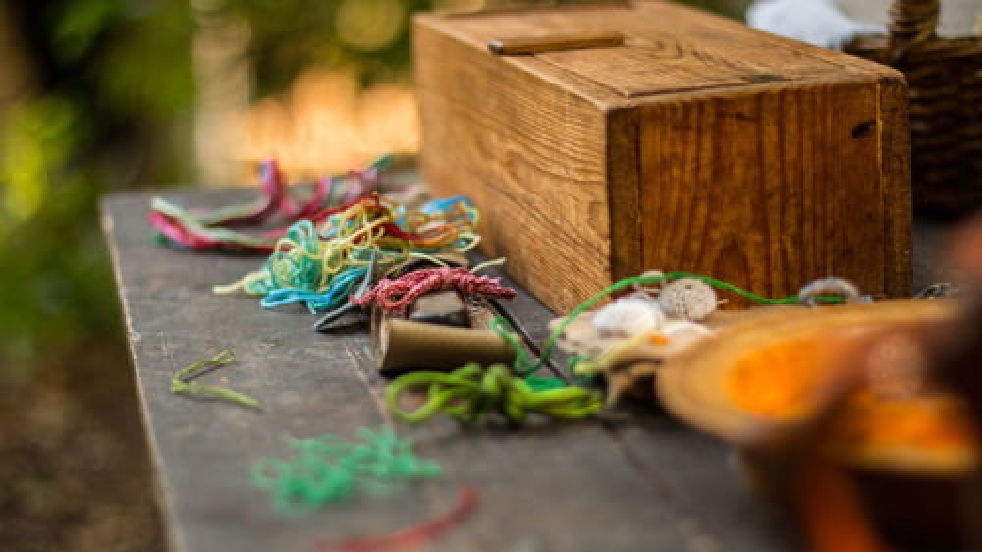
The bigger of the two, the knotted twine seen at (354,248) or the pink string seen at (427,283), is the knotted twine.
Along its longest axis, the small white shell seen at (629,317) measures 2.9 cm.
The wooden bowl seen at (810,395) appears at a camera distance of 74.2 cm.
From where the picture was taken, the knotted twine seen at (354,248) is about 98.8 cm away.
